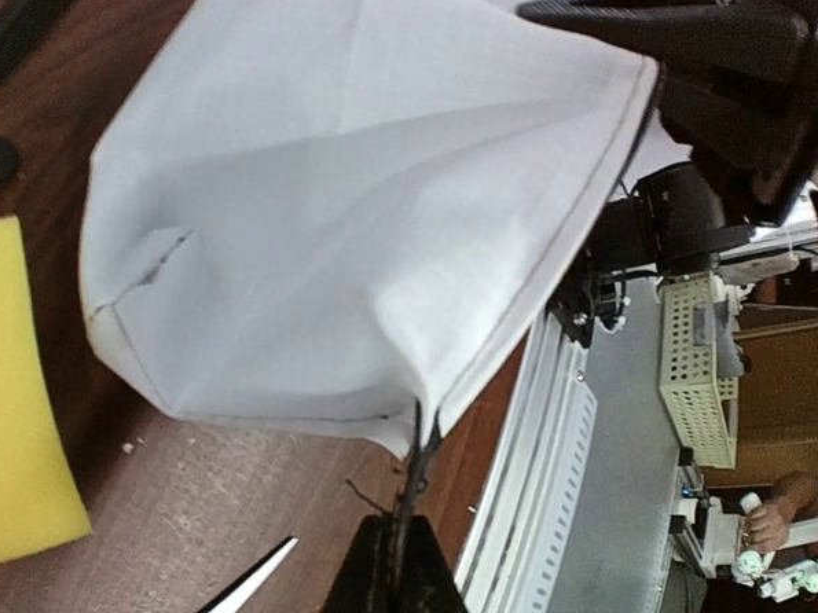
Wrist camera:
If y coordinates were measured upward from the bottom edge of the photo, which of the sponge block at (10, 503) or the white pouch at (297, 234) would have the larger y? the white pouch
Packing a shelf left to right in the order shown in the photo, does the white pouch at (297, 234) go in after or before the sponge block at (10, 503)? after
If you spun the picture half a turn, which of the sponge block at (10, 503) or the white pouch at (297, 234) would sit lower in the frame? the white pouch
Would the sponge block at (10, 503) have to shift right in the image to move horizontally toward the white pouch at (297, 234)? yes
